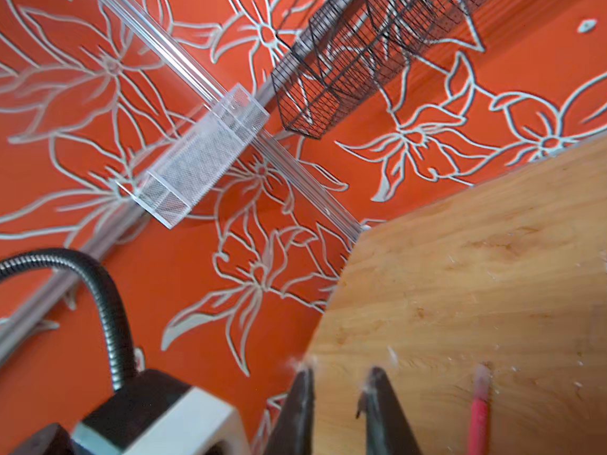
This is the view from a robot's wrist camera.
wrist camera vertical offset from the gripper axis to the pink-red pen near (477, 432)
[1] up by 27.3 cm [2] down by 27.3 cm
[2]
